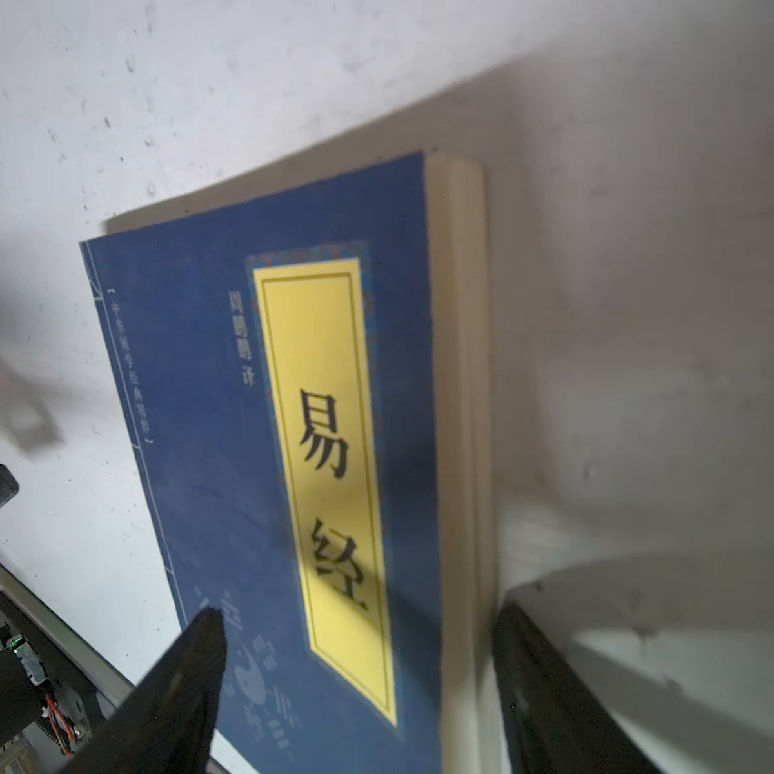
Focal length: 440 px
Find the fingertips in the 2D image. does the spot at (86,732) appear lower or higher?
lower
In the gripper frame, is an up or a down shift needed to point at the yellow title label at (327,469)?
up
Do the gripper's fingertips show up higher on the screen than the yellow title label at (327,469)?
no
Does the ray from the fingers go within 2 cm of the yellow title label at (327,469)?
no
